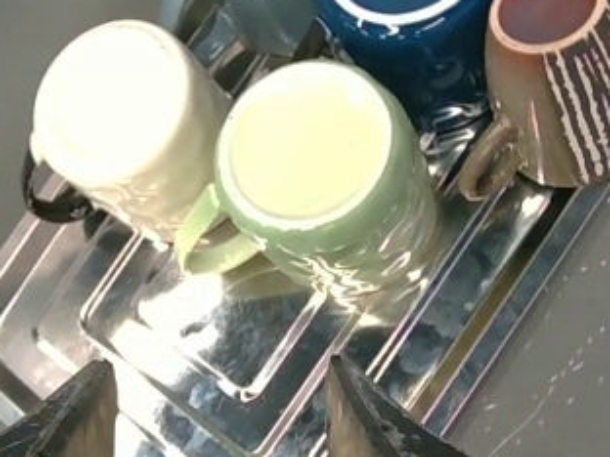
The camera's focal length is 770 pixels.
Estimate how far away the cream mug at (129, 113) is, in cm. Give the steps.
Real span ≈ 9.0 cm
Edge pixels: (112, 213), (146, 23)
Span in the image = √((146 − 112)² + (213 − 23)²) = 193 px
Depth = focal length × real span / span in the image = 770 × 9.0 / 193 = 35.9 cm
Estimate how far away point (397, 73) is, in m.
0.332
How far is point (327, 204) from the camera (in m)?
0.296
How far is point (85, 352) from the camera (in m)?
0.419
